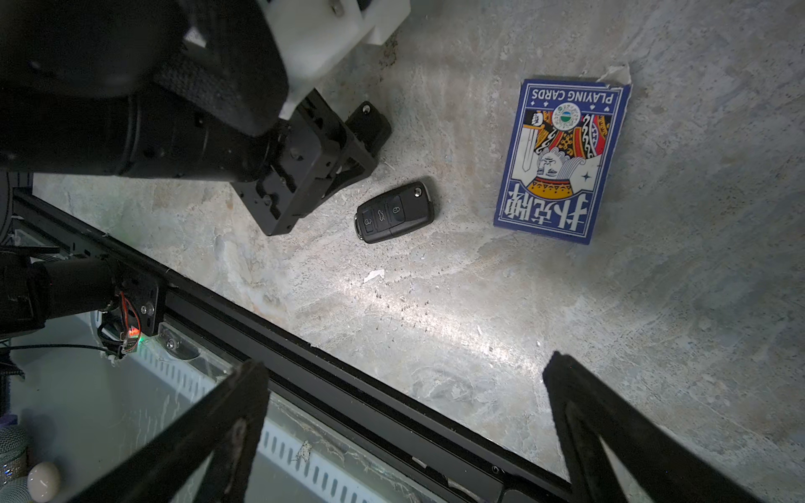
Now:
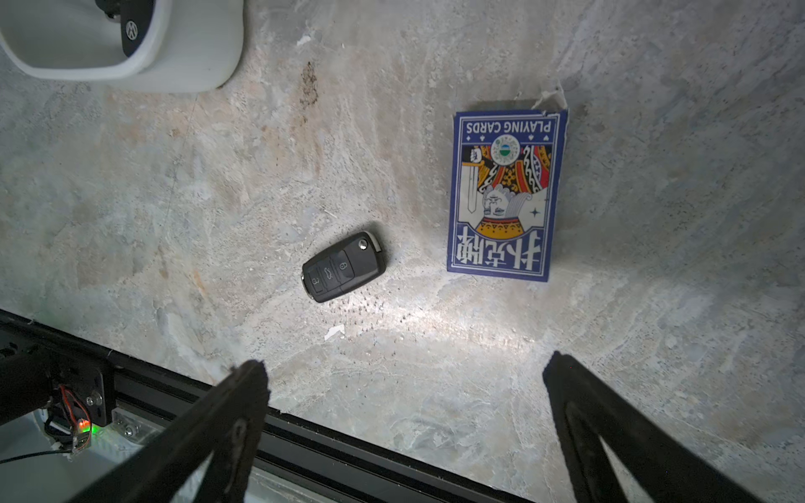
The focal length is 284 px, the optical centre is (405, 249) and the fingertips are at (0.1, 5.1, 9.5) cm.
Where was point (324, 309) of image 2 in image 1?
[368, 253]
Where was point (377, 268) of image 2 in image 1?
[427, 216]
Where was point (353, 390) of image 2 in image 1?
[382, 333]
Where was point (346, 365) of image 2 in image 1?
[379, 308]
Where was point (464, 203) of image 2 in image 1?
[519, 162]
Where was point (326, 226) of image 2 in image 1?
[383, 177]
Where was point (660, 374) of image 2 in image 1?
[690, 355]
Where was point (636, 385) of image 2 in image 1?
[663, 362]
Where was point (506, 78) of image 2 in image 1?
[574, 57]
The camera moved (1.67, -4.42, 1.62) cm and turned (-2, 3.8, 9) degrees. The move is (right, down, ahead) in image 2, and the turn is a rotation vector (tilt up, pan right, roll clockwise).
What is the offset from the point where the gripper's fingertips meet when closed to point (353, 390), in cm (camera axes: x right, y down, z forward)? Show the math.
In image 1: (382, 333)
Lens distortion: small
With the camera's turn undone = (382, 333) rotated by (2, -3.8, -9) degrees = (376, 327)
Shift in y = 327 - 390 = -63 px
Pixels from centre = 327 - 249 = 78 px
Depth = (focal length · move down - pixels from centre · move ahead) / shift = (284 · (-4.42) - 78 · 1.62) / (-63) = (-1255.28 - 126.36) / (-63) = -1381.64 / (-63) = 21.9 cm
Right of the camera ≈ -4.1 cm
Down from the camera ≈ 10.2 cm
From the fingertips = (right, down, depth) - fingertips = (-4.1, 10.2, 21.9) - (0.1, 5.1, 9.5) = (-4.2, 5.1, 12.4) cm
Between the fingers? no
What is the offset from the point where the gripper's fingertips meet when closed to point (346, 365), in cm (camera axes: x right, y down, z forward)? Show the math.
In image 1: (379, 308)
Lens distortion: small
With the camera's turn undone = (379, 308) rotated by (2, -3.8, -9) degrees = (369, 303)
Shift in y = 303 - 365 = -62 px
Pixels from centre = 303 - 249 = 54 px
Depth = (focal length · move down - pixels from centre · move ahead) / shift = (284 · (-4.42) - 54 · 1.62) / (-62) = (-1255.28 - 87.48) / (-62) = -1342.76 / (-62) = 21.7 cm
Right of the camera ≈ -4.6 cm
Down from the camera ≈ 8.3 cm
From the fingertips = (right, down, depth) - fingertips = (-4.6, 8.3, 21.7) - (0.1, 5.1, 9.5) = (-4.7, 3.2, 12.2) cm
Between the fingers? no
